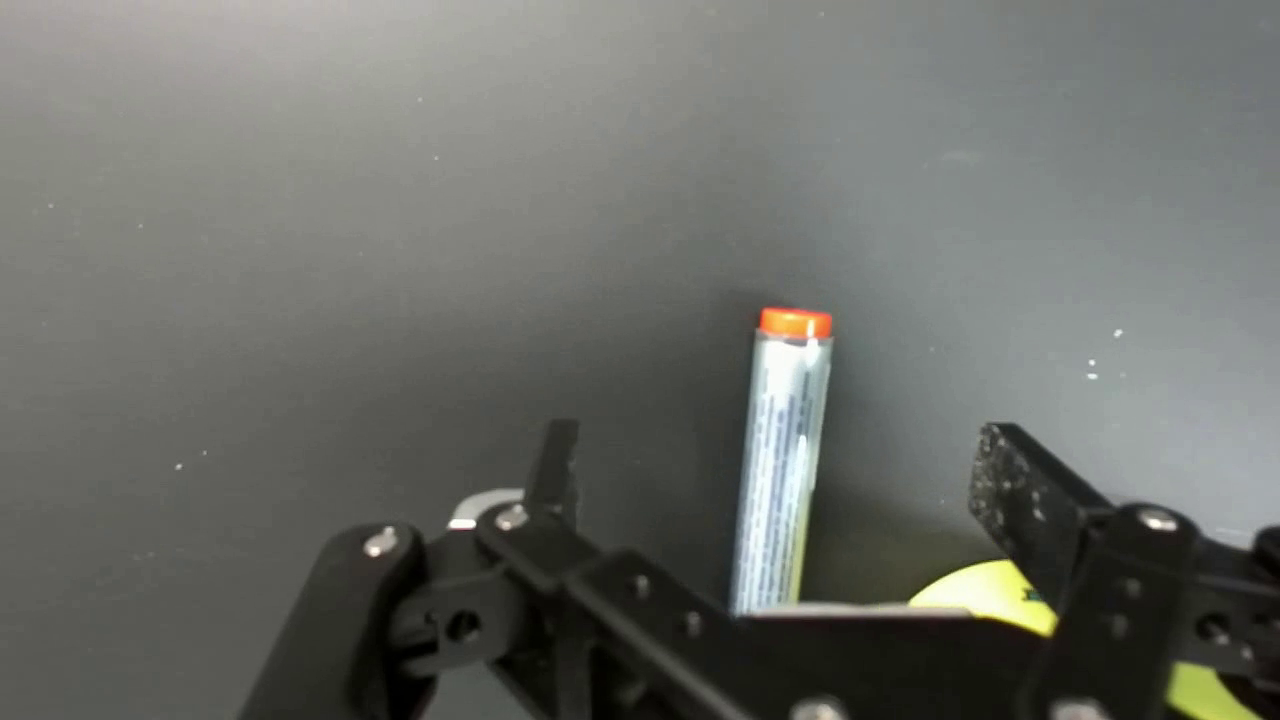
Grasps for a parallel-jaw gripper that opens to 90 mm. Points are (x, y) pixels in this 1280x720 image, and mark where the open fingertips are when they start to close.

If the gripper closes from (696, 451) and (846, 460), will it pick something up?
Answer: Yes

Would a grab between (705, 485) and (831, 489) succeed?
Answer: Yes

